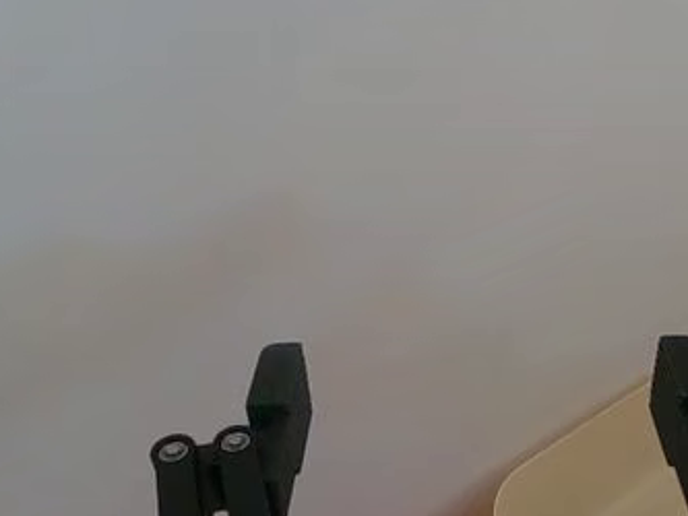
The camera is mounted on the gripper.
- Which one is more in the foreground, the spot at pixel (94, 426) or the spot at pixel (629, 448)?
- The spot at pixel (94, 426).
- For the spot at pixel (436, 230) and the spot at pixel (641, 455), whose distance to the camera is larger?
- The spot at pixel (641, 455).
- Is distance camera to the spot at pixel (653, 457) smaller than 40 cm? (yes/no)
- No.
